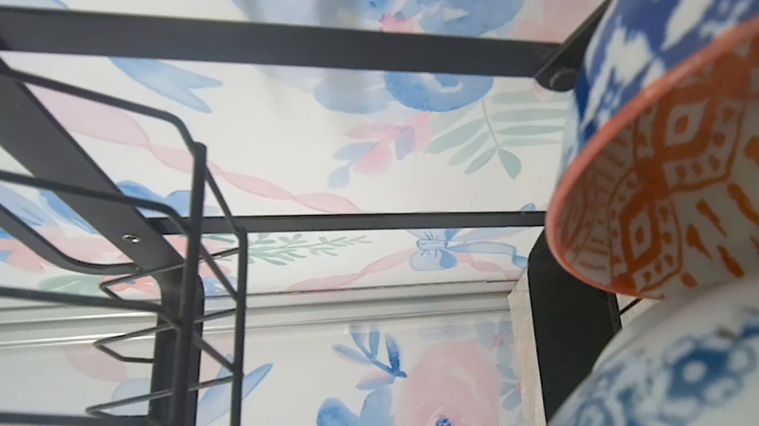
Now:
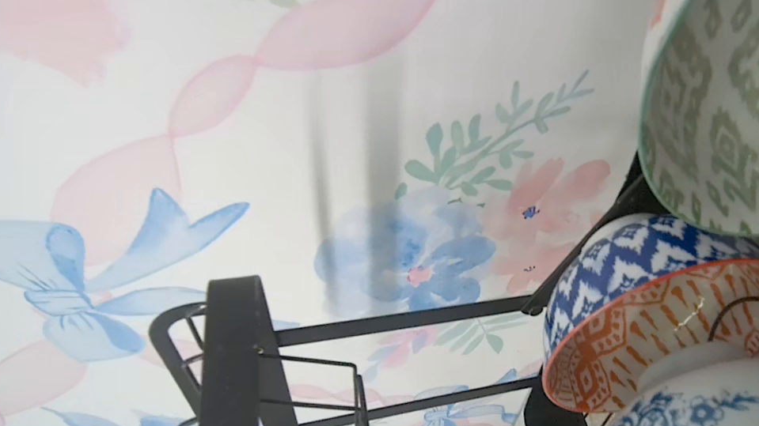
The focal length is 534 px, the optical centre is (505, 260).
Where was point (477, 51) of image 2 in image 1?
out of view
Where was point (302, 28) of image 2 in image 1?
out of view
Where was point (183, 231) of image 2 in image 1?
out of view
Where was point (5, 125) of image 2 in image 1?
out of view
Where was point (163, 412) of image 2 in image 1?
hidden
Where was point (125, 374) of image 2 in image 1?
out of view
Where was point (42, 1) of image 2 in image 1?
out of view
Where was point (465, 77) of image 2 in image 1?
out of view
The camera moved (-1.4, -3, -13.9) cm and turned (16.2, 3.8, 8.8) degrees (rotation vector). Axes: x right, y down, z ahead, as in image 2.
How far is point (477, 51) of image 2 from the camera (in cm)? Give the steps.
Same point in image 1: out of view, so can't triangulate
Estimated depth: about 28.6 cm
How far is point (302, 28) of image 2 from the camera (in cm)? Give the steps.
Same point in image 1: out of view, so can't triangulate
Estimated depth: about 25.3 cm
